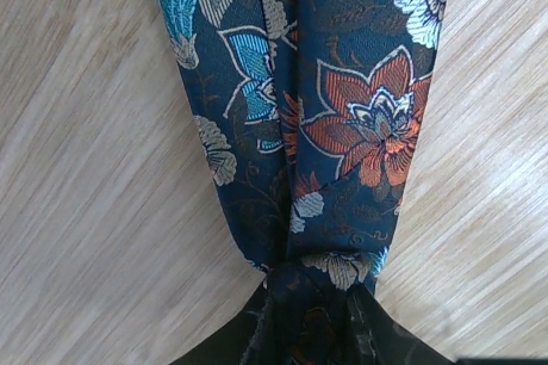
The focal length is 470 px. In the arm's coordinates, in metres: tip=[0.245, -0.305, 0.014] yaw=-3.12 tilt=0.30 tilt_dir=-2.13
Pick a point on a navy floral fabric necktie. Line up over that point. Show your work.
Navy floral fabric necktie: at (303, 30)
Spot straight below the gripper: (313, 274)
Offset right in the image ≈ -0.003 m
Offset up in the image ≈ 0.078 m
Image right, in the arm's axes = (cos(yaw), sin(yaw)) = (cos(-3.12), sin(-3.12)) = (-1.000, -0.022)
Image up, in the arm's axes = (-sin(yaw), cos(yaw)) = (0.022, -1.000)
Move = offset right × image right + offset up × image up = -0.003 × (-1.000, -0.022) + 0.078 × (0.022, -1.000) = (0.005, -0.078) m
New position = tip + move = (0.245, -0.305) + (0.005, -0.078) = (0.250, -0.383) m
Length of the move = √(0.005² + (-0.078)²) = 0.078 m
Lined up already (within 0.02 m)? 0.078 ≥ 0.02, so no
